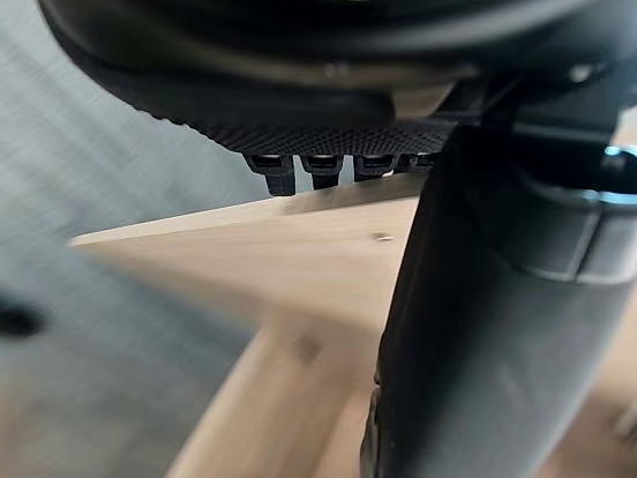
Q1. Is the gap between the camera and the surface at (341, 144) smaller than 0.05 metres?
a: No
b: Yes
A1. a

Q2. Is the gap between the camera and the surface at (186, 169) smaller than 1.6 metres?
a: Yes
b: No
A2. a

Q3. Is the gap between the camera and the surface at (19, 117) smaller than 1 metre?
a: No
b: Yes
A3. b

Q4. Is the gap between the camera and the surface at (98, 276) smaller than 1 metre?
a: No
b: Yes
A4. b

